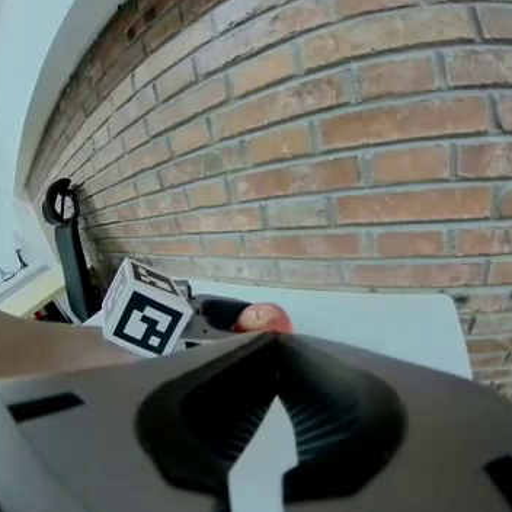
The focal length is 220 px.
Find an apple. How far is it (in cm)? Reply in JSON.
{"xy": [259, 317], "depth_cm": 27.5}
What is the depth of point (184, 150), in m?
0.400
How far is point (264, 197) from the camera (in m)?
0.376
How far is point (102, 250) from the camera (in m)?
0.776
